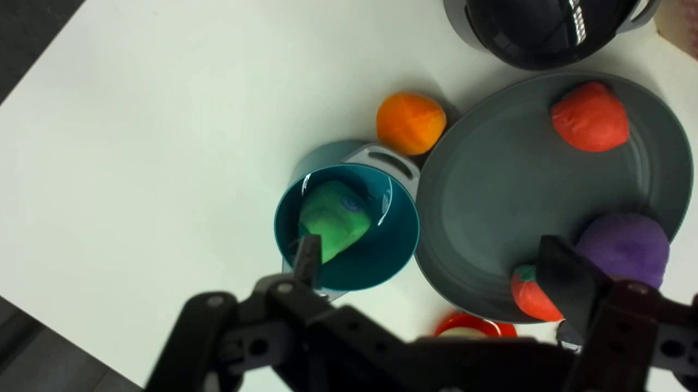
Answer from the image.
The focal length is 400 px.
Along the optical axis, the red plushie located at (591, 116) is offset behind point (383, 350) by 233 mm.
